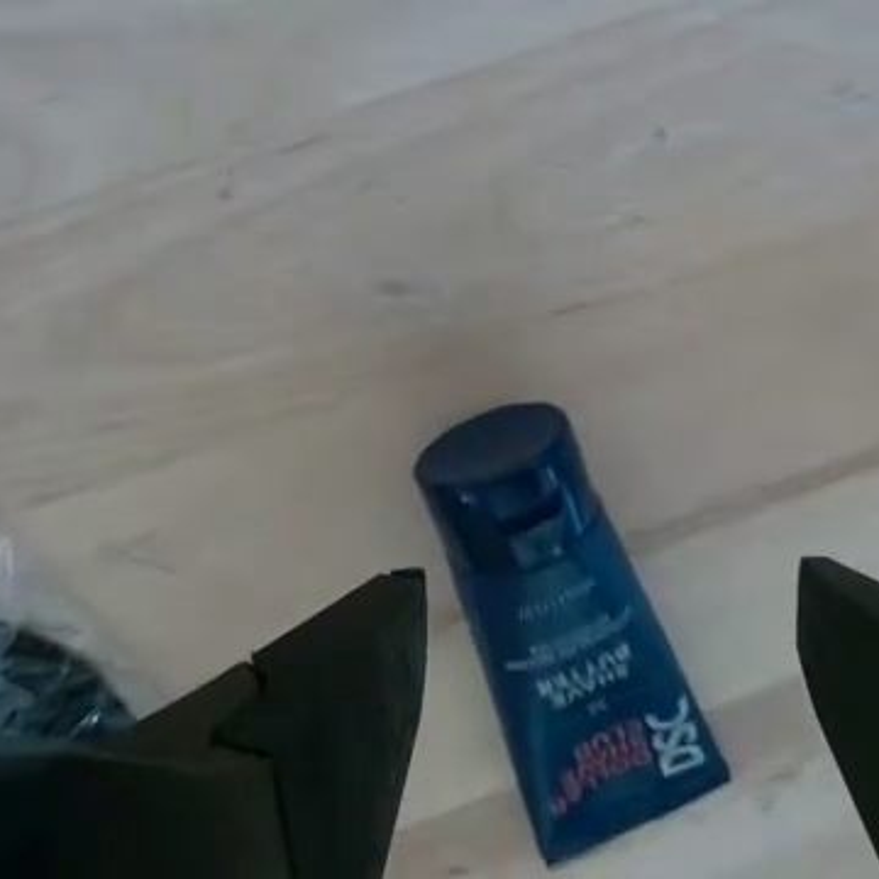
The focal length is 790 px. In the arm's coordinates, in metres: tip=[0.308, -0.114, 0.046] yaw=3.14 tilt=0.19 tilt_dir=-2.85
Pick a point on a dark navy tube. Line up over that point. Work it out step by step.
Dark navy tube: at (565, 640)
Going straight down, the gripper lands at: (561, 509)
Gap right in the image ≈ 0.001 m
Gap up in the image ≈ -0.027 m
Image right, in the arm's axes = (cos(yaw), sin(yaw)) = (cos(3.14), sin(3.14)) = (-1.000, 0.002)
Image up, in the arm's axes = (-sin(yaw), cos(yaw)) = (-0.002, -1.000)
Move = gap right · image right + gap up · image up = 0.001 · (-1.000, 0.002) + (-0.027) · (-0.002, -1.000) = (-0.001, 0.027) m
Target = tip + move = (0.308, -0.114) + (-0.001, 0.027) = (0.307, -0.087) m
Length of the move = √((-0.001)² + 0.027²) = 0.027 m
Already lined up (within 0.02 m)? 0.027 ≥ 0.02, so no
